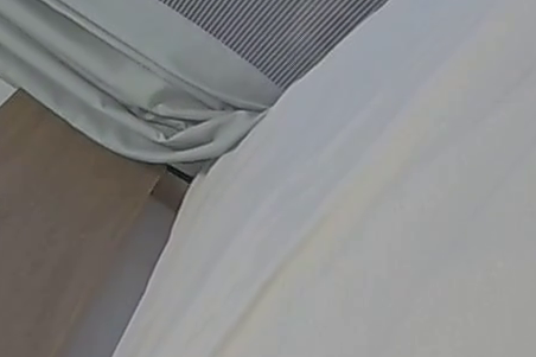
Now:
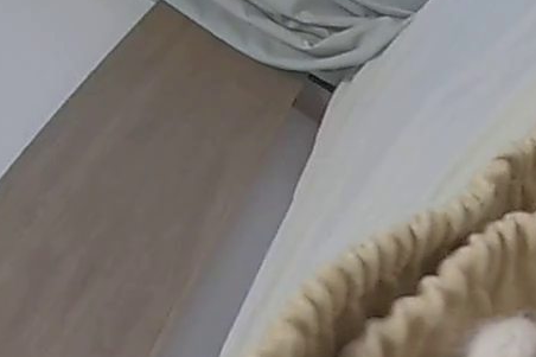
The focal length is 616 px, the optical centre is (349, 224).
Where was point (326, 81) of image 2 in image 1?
[184, 172]
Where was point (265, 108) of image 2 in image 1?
[120, 201]
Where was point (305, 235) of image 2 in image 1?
[150, 332]
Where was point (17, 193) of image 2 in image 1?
out of view
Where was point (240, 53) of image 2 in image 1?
[96, 145]
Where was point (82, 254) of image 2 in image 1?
out of view
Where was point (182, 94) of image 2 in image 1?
[37, 185]
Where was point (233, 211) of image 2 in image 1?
[85, 306]
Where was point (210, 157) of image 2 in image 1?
[63, 250]
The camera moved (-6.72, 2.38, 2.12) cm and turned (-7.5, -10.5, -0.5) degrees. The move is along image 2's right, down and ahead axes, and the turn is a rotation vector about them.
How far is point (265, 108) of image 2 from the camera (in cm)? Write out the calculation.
In image 1: (120, 201)
Lens distortion: too large to triangulate
Depth by eye ≈ 133.2 cm
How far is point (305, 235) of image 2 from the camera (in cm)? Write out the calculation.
In image 1: (150, 332)
Lens distortion: too large to triangulate
Depth by eye ≈ 97.0 cm
